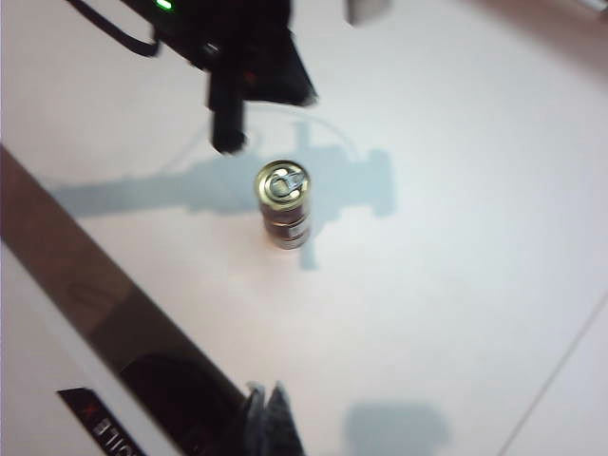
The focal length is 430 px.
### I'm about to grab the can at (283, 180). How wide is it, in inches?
1.9 in

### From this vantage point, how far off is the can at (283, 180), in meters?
0.412 m

